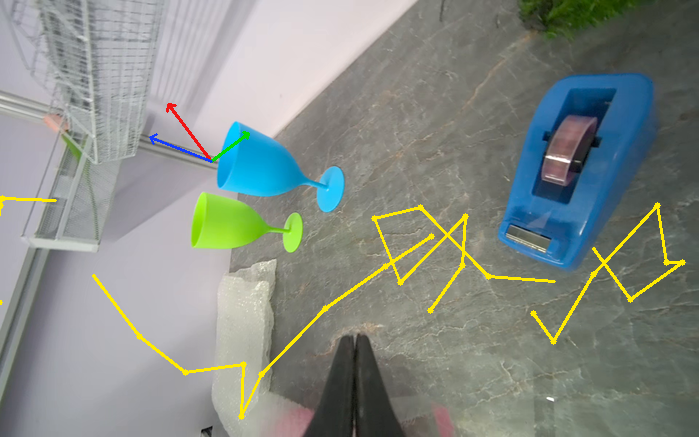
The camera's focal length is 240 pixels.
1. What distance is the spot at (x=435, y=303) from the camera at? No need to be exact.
0.25 metres
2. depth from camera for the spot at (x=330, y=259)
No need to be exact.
0.39 metres
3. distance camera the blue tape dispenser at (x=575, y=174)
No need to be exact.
0.15 metres
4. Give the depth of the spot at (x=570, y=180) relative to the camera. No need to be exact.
0.16 metres
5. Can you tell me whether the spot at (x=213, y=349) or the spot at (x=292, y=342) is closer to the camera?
The spot at (x=292, y=342)
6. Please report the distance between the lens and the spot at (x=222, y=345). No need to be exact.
0.64 metres
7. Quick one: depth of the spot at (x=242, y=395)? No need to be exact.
0.52 metres
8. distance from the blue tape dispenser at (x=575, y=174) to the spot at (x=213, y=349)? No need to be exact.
0.87 metres
